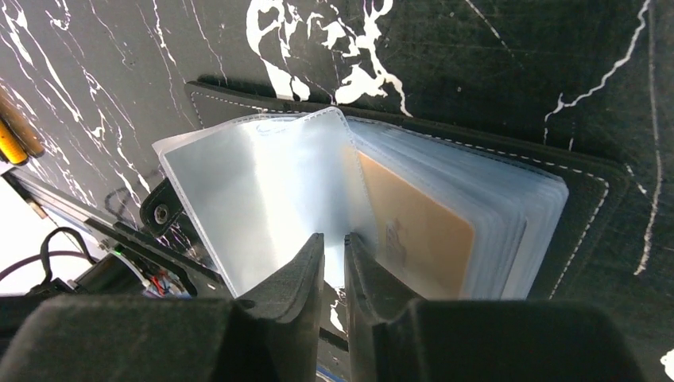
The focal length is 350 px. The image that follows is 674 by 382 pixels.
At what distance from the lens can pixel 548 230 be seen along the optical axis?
0.297 feet

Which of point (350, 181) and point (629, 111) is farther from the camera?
point (350, 181)

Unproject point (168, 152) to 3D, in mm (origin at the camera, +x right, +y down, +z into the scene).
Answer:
(-61, -15, 125)

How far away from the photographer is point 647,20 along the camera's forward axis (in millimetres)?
66

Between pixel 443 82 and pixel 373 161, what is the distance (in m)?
0.030

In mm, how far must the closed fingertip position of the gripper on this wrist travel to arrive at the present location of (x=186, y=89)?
94

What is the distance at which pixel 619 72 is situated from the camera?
0.073 metres

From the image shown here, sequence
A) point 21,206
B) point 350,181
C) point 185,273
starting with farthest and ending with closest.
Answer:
point 21,206
point 185,273
point 350,181

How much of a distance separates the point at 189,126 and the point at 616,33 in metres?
0.170

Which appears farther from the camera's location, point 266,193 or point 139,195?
point 139,195

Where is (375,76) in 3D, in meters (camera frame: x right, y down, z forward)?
(0.011, -0.035, 0.103)

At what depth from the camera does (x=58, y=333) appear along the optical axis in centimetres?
3.1

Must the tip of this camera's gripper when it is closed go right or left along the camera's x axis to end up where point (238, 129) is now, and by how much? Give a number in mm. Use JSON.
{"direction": "left", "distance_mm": 36}

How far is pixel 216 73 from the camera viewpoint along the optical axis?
14.0cm

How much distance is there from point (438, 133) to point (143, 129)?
180 mm

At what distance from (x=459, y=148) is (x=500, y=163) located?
12mm

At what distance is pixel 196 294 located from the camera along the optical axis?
1.304 feet

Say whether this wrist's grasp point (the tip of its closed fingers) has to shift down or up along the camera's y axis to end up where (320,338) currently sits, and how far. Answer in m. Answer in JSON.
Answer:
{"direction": "down", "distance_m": 0.097}

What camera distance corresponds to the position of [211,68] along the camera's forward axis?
139mm

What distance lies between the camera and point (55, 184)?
16.56 inches

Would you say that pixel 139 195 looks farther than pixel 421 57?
Yes

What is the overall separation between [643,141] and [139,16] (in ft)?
0.581

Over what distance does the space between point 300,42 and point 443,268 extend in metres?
0.082

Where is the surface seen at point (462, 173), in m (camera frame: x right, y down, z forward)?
(0.033, -0.005, 0.089)

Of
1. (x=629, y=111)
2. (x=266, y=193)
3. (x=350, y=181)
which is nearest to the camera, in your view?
(x=629, y=111)

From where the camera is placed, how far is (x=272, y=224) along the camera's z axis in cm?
16.0

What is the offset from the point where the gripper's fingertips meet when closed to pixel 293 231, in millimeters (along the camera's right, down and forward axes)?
(-17, -3, 2)
